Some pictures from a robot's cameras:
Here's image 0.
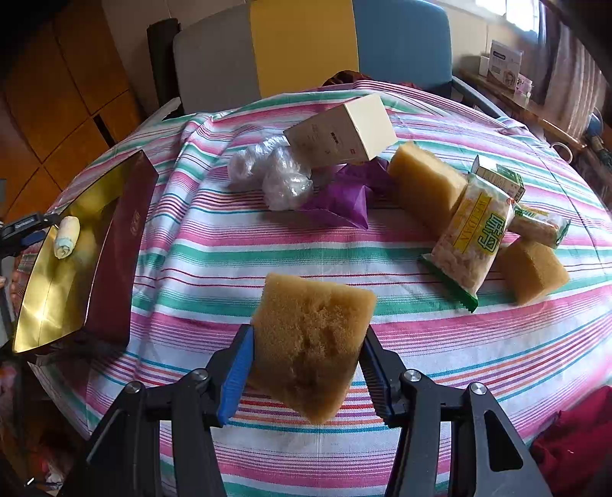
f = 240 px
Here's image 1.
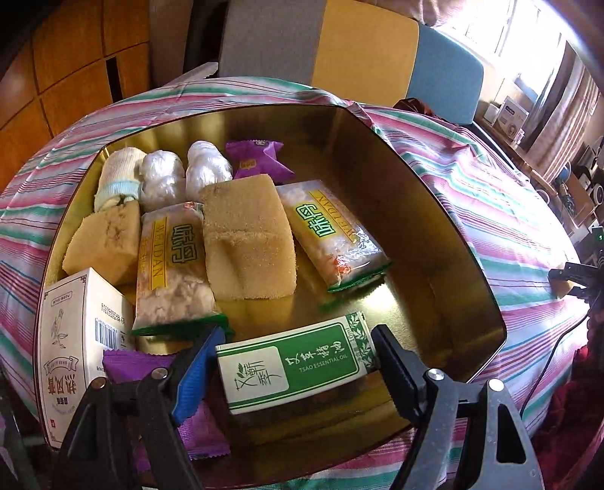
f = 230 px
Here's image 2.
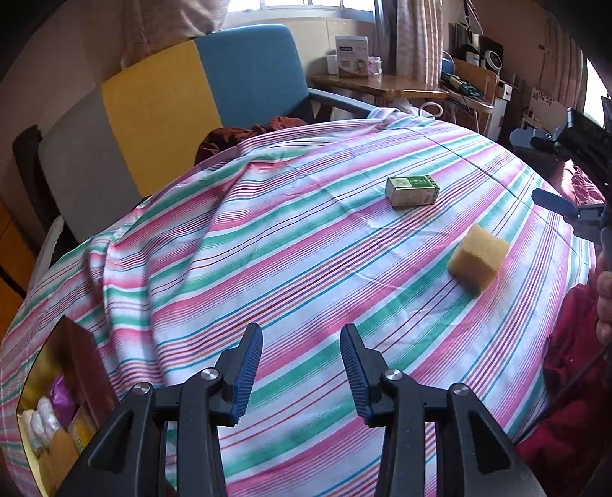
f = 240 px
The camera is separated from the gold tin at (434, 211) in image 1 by 14.6 cm.
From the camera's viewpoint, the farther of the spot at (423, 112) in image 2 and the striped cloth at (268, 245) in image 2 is the spot at (423, 112) in image 2.
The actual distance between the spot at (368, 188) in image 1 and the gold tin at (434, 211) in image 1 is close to 8.3 cm.
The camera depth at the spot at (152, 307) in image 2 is 21.8 cm.
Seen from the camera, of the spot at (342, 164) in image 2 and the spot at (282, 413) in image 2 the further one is the spot at (342, 164) in image 2.
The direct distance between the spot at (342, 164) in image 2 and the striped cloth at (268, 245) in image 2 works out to 20.2 cm.
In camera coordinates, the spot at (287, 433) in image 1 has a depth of 10.6 cm.
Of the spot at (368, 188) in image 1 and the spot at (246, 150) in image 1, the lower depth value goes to the spot at (246, 150) in image 1.
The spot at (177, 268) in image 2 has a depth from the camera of 25.3 cm.
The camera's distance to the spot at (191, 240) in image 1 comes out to 13.5 cm.
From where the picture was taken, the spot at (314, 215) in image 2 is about 28.9 cm away.
